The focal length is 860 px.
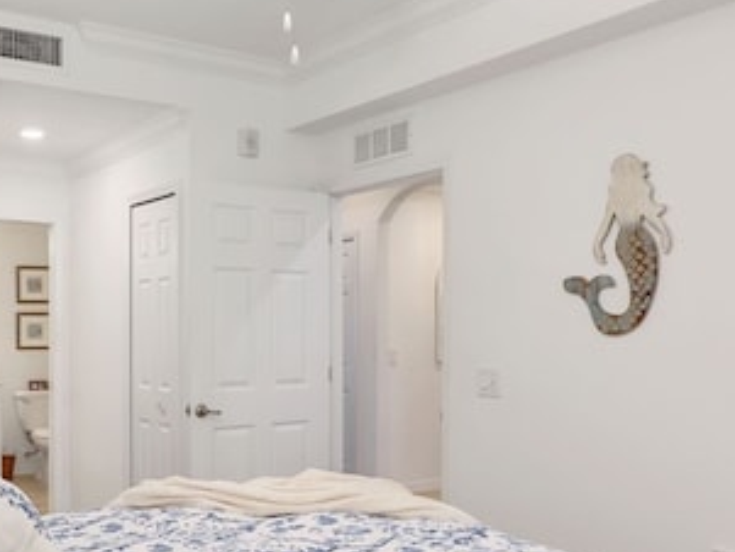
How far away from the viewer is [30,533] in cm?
152

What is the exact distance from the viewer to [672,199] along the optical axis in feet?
10.9

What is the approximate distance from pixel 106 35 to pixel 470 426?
2519 mm

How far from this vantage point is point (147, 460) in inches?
185

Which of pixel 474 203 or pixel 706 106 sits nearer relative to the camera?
pixel 706 106

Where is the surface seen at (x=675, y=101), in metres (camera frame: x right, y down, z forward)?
(1.08, -0.62, 3.33)

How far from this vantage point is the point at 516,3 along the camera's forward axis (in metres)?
3.62

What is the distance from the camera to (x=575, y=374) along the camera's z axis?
11.8 ft

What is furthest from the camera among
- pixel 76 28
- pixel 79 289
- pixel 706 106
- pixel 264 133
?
pixel 79 289

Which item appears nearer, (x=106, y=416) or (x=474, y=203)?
(x=474, y=203)

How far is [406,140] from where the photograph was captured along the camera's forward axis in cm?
440

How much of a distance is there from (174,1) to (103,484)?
10.00 ft

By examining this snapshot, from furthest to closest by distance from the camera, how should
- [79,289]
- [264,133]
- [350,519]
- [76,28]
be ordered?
[79,289]
[264,133]
[76,28]
[350,519]

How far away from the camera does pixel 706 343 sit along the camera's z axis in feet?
10.5

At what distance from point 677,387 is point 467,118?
1533mm

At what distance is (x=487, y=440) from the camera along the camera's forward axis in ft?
12.8

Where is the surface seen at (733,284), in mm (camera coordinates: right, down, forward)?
(1216, 36, 3142)

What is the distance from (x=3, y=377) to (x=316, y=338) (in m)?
3.51

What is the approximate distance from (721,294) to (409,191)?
3.63m

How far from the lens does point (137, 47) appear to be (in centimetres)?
419

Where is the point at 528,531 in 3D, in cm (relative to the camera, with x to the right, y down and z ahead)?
(66, 108, 371)

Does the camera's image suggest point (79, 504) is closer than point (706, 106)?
No

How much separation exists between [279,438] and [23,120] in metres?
2.26
